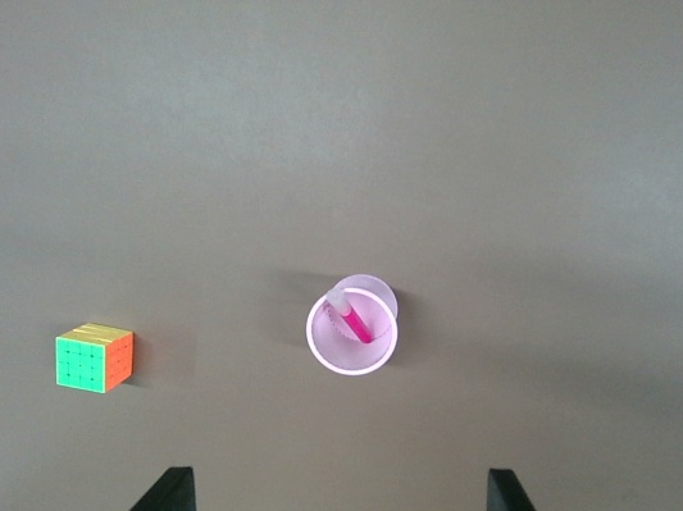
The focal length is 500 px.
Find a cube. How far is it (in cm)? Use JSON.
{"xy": [94, 357], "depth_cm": 56.5}
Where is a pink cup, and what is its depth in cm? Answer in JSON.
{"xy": [332, 357], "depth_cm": 51.8}
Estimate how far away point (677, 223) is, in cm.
52.9
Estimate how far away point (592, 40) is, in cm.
49.5
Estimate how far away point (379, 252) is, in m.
0.56
